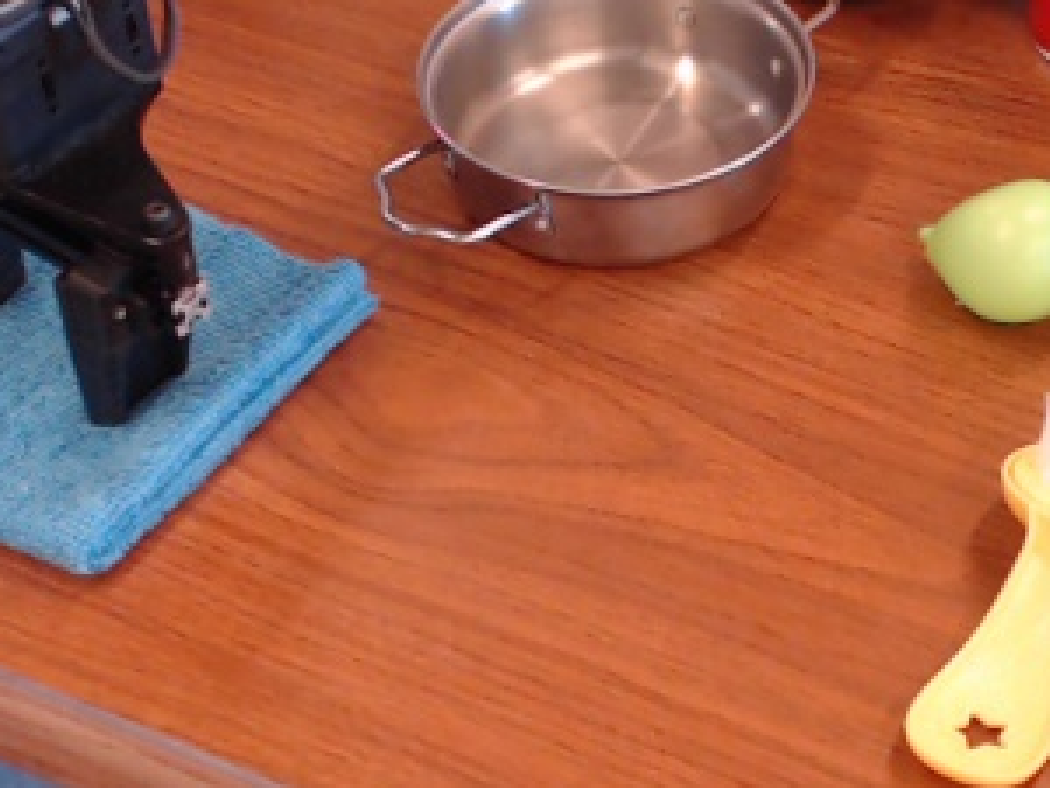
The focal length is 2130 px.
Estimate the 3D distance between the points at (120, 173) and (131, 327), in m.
0.034
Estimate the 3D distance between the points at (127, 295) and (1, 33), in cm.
6.4
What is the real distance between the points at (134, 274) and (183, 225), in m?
0.021
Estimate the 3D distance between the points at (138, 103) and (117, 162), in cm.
2.0
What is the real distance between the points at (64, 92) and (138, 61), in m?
0.021
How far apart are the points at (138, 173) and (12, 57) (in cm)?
3.6
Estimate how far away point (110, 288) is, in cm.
45.3
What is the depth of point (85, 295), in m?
0.453
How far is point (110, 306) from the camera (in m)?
0.455
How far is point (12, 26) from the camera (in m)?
0.422
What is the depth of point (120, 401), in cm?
48.1
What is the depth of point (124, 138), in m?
0.462
